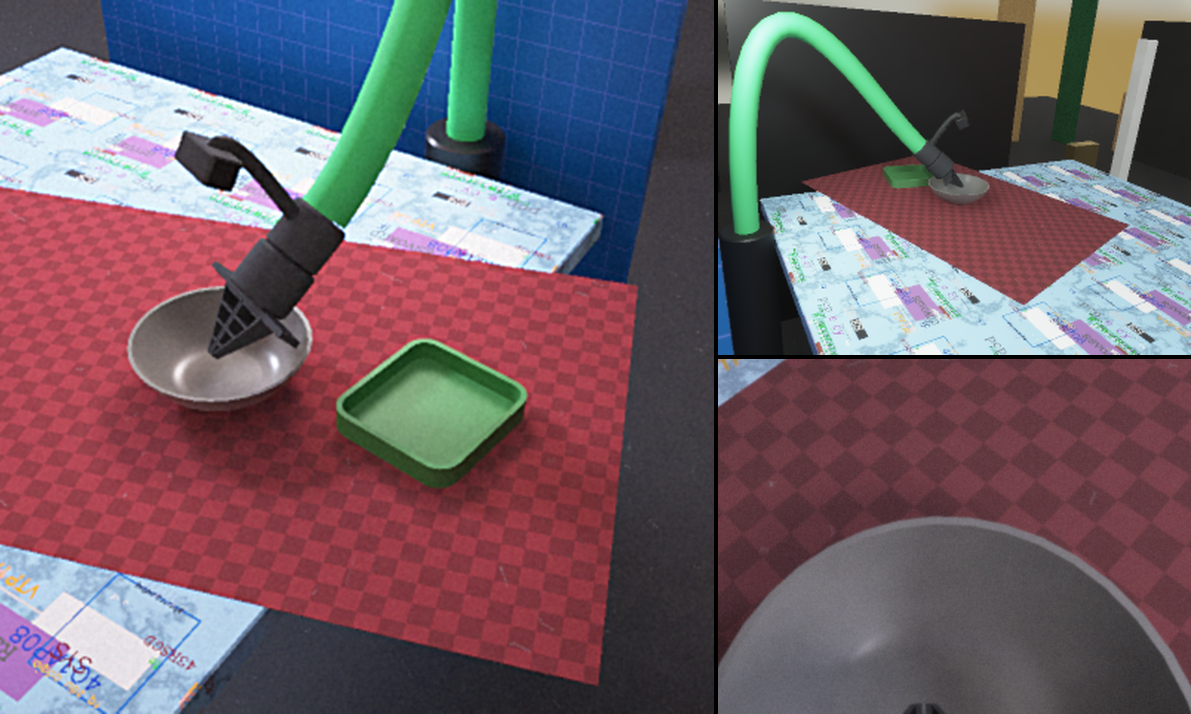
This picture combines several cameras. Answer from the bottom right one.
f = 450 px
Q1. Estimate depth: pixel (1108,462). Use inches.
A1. 8.6in

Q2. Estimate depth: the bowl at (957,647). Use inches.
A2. 7.0in

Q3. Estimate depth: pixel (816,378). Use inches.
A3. 9.6in

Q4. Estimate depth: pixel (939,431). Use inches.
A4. 9.0in

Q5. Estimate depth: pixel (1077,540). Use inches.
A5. 8.0in

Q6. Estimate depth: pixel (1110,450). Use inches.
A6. 8.7in

